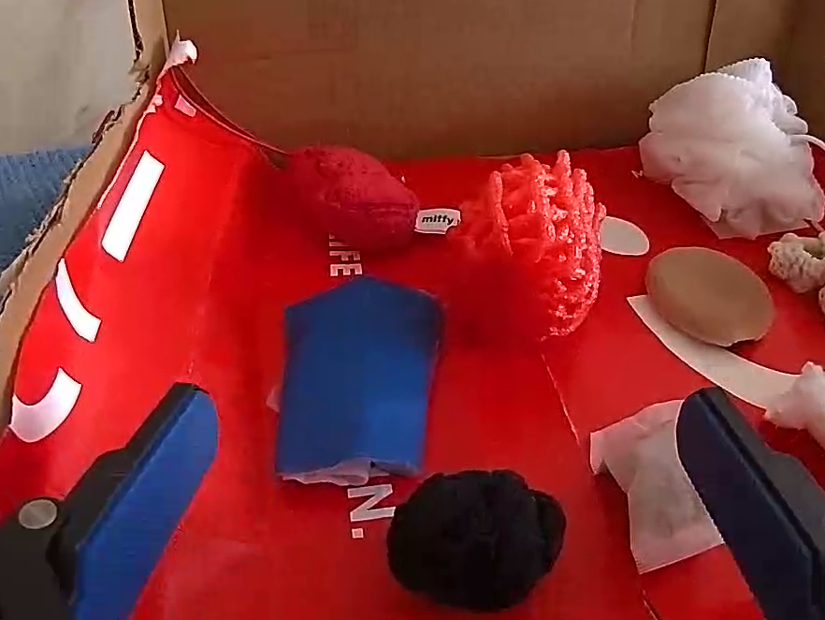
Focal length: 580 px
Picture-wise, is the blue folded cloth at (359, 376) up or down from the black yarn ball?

Up

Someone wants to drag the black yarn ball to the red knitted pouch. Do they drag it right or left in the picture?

Left

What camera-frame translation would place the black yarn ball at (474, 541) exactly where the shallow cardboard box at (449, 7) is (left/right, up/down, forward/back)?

Left by 0.4 cm / up by 16.5 cm / forward by 14.5 cm

